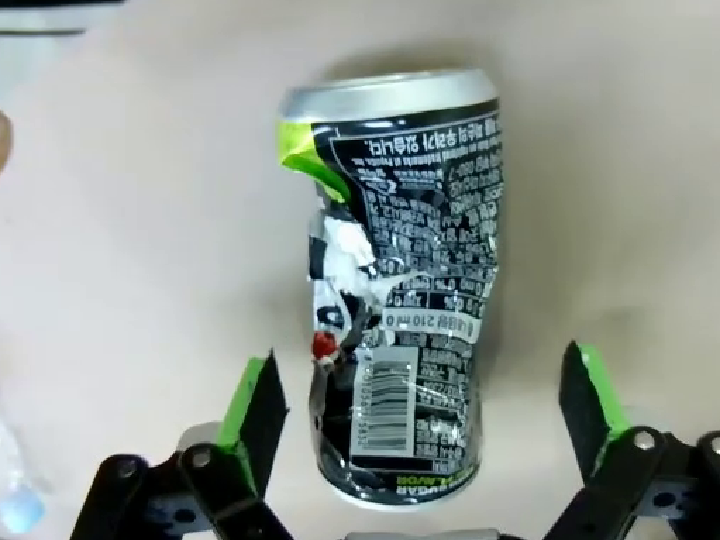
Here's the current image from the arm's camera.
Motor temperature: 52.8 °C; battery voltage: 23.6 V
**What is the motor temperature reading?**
The motor temperature is 52.8 °C.

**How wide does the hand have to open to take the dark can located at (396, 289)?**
Roughly 44 mm.

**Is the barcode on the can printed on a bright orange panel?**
No, the panel is white or silvery.

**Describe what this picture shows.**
A dented, mostly black drink can lies on a pale surface between the two black and green fingers of a gripper.

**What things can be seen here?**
A crumpled can, two gripper fingers, a pale surface, and part of a clear and blue object.

